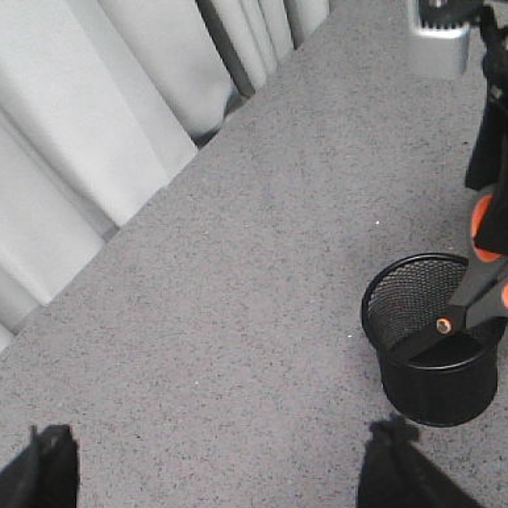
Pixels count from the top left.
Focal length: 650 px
1. What's the straight-line gap from fingertip to the scissors (cm)?
32.5 centimeters.
